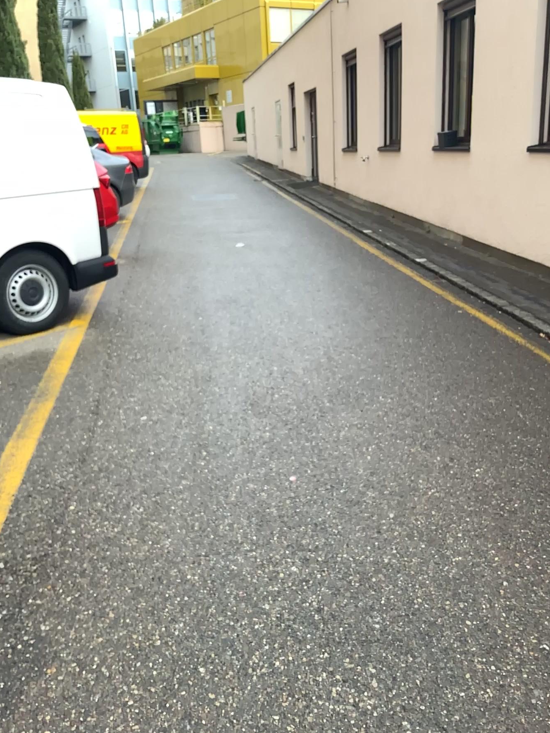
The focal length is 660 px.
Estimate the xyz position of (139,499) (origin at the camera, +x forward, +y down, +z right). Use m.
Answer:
(2.88, 0.58, -0.58)

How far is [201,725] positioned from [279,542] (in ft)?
2.80

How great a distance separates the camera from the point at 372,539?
8.45ft

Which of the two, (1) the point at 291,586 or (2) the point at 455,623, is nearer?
(2) the point at 455,623

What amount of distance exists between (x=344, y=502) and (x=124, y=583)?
3.21ft

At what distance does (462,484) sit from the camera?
297 centimetres

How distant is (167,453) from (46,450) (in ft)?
2.05

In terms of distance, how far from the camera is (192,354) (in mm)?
4708

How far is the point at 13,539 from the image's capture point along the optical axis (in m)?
2.60

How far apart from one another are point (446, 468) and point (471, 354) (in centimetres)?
177

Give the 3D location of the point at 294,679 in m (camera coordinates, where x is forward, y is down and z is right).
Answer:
(1.93, 0.91, 0.06)

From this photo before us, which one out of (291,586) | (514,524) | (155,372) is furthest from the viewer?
(155,372)

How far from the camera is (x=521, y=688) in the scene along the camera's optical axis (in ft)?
6.18

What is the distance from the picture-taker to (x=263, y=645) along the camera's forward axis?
2.06 meters

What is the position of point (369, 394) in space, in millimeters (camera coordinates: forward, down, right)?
(3976, 168, 564)

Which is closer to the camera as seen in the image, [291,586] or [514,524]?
[291,586]

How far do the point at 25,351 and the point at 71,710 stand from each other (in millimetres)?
3361

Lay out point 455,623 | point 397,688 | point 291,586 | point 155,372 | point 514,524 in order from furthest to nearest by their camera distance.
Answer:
point 155,372 > point 514,524 > point 291,586 > point 455,623 > point 397,688

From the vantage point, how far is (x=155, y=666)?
1.98m

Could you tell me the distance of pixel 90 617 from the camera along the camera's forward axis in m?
2.19

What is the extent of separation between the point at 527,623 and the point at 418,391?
6.62ft

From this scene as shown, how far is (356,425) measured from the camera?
3571 mm
